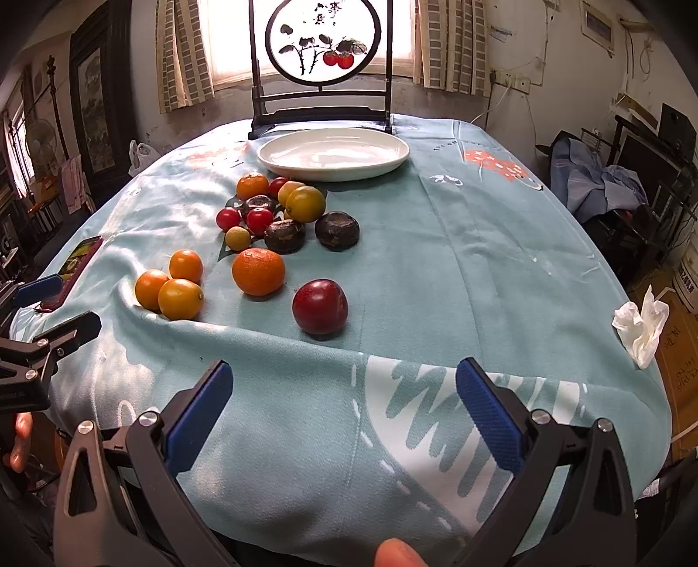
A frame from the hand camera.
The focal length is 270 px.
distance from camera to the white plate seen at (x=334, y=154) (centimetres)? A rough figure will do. I'd say 45 centimetres.
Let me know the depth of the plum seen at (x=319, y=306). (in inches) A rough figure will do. I'd say 7 inches.
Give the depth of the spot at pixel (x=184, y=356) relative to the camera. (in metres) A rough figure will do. Close to 0.17 metres.
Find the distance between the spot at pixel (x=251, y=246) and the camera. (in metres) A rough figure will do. I'd say 0.27 metres.
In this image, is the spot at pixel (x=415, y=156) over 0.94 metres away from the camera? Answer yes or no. No.
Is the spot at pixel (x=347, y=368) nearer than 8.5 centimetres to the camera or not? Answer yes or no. No.
